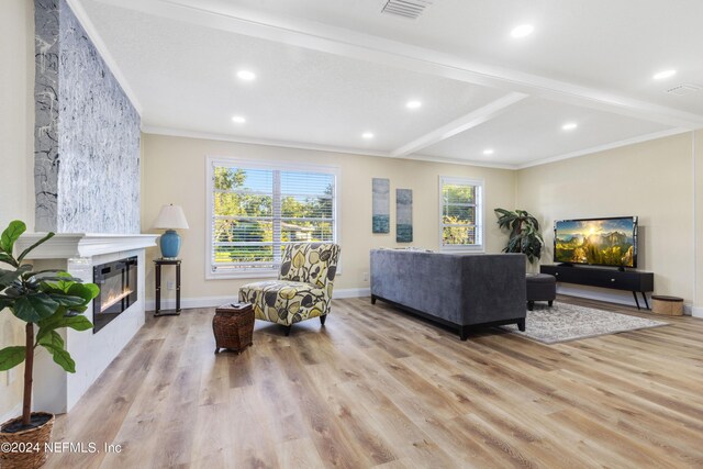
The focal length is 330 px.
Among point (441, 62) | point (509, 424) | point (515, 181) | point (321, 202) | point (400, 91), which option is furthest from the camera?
point (515, 181)

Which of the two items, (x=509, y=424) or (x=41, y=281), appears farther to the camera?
(x=509, y=424)

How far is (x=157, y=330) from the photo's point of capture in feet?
11.9

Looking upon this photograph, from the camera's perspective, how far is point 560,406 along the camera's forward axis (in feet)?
6.61

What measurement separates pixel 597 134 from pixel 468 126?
7.00 ft

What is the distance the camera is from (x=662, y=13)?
2.21m

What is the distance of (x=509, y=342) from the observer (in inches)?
127

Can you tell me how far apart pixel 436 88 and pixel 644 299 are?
4.38 meters

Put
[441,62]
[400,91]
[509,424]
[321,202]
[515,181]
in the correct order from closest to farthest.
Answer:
[509,424] < [441,62] < [400,91] < [321,202] < [515,181]

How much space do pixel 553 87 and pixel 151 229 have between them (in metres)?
5.04

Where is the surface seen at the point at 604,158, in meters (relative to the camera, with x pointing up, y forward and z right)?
(1.24, 5.46, 4.13)

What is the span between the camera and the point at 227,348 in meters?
2.92

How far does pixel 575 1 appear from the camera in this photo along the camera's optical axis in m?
2.12

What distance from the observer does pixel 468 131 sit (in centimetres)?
466

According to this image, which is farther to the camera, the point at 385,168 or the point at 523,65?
the point at 385,168

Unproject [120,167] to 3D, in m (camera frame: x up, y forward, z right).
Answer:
(0.67, 3.35, -2.32)

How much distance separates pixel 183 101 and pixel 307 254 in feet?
7.19

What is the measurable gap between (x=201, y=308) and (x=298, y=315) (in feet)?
6.42

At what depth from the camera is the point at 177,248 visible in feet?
14.0

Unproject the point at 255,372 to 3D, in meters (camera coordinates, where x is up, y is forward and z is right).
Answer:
(-1.04, 2.51, -0.72)

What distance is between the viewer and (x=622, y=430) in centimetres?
178

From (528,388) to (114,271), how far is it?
3.33 meters

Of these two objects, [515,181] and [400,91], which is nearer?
[400,91]
